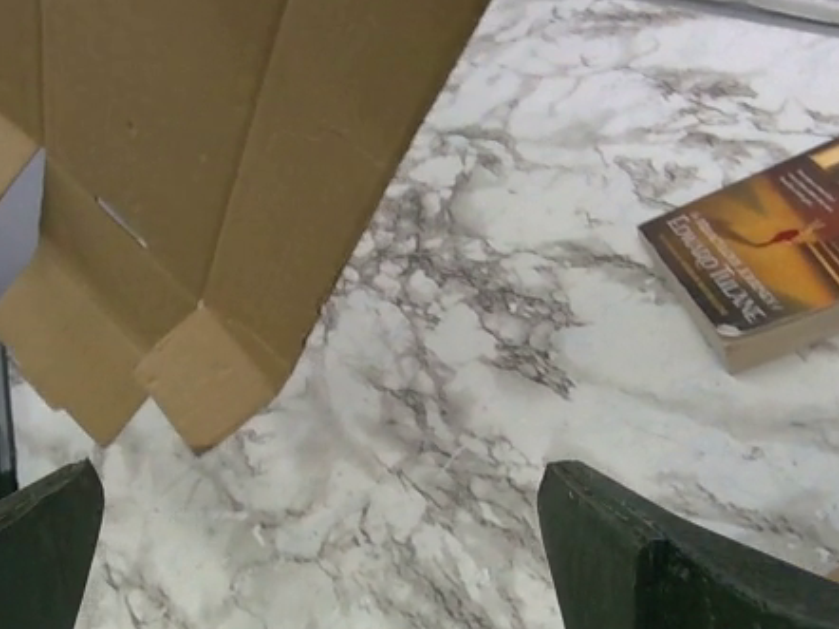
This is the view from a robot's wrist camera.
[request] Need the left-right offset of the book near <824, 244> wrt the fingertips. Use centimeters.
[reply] right 26.1 cm
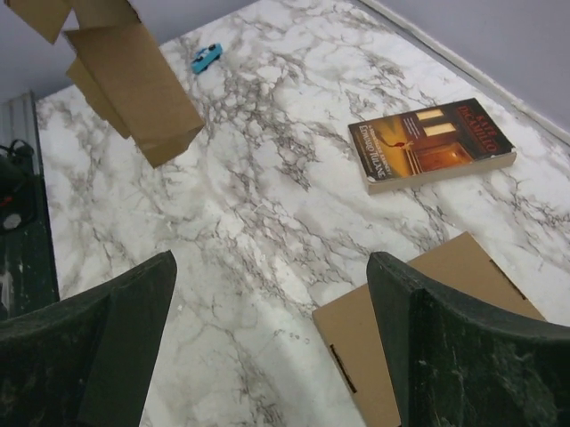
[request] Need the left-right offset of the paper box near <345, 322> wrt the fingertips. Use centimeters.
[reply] right 7.0 cm
